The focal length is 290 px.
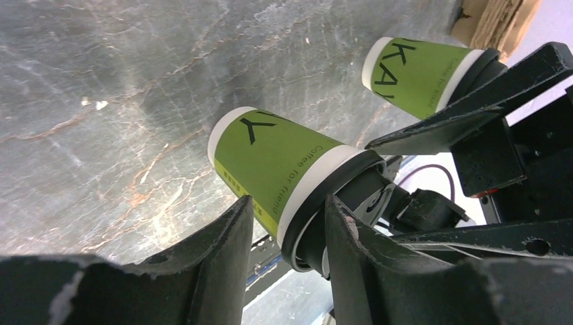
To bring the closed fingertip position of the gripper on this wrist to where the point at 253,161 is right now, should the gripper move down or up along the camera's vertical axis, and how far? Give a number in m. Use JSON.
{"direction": "up", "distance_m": 0.020}

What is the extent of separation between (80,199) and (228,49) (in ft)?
0.437

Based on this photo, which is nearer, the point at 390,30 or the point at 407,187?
the point at 390,30

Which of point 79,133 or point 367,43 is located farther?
point 367,43

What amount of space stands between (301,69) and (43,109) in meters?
0.184

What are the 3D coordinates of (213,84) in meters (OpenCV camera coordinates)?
(-0.054, -0.055, 0.204)

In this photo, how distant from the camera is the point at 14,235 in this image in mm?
161

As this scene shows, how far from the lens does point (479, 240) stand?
0.531 ft

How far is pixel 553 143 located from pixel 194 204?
0.257m

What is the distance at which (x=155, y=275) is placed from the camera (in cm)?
4.2

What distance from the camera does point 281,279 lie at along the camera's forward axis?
0.452 metres

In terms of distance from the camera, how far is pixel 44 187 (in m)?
0.159

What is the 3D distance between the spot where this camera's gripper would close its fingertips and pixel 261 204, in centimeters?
4.0

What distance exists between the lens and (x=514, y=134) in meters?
0.195

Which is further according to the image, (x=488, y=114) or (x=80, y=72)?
(x=488, y=114)

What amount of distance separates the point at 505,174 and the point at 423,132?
0.059 m

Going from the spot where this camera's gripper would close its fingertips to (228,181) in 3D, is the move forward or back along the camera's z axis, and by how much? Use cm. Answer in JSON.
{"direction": "forward", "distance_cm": 6.5}

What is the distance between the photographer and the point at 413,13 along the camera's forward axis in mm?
348

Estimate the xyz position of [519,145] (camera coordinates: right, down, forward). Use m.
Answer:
(0.150, -0.012, 0.190)

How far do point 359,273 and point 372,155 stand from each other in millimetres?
120

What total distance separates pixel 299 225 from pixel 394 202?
0.357 meters

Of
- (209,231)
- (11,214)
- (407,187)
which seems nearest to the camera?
(209,231)

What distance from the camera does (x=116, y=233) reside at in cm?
20.7

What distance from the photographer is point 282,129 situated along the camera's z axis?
0.677ft

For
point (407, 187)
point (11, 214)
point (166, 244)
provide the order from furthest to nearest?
point (407, 187)
point (166, 244)
point (11, 214)

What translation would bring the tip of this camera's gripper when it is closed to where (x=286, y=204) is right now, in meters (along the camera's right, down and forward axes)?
(-0.001, 0.005, 0.020)

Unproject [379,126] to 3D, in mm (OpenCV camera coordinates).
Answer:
(133, -56, 440)
